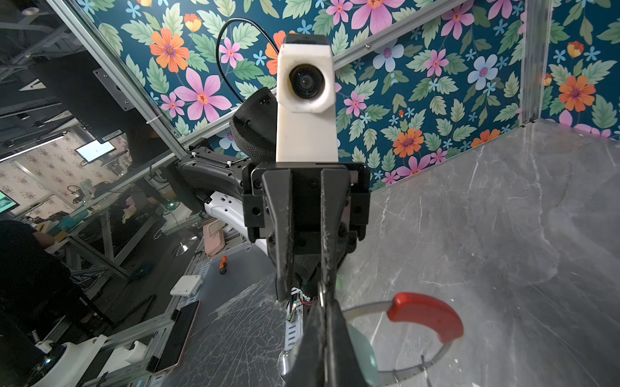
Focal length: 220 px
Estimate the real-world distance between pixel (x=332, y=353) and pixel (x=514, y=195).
61.9 cm.
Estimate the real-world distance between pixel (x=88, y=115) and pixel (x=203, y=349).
67.4 cm.
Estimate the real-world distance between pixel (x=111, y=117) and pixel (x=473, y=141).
114.9 cm.
